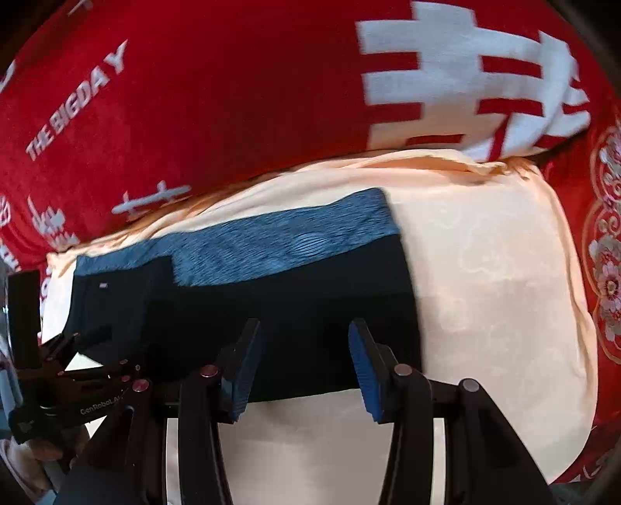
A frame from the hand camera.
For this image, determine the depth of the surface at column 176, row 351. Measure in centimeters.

Roughly 21.8 cm.

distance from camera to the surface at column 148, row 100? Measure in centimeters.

Roughly 15.4 cm.

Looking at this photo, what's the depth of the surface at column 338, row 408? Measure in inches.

Roughly 7.2 in.

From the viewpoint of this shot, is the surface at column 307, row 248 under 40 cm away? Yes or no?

Yes.

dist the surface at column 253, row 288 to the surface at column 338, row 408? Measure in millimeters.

Roughly 137 mm.

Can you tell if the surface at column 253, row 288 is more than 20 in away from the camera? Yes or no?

No.

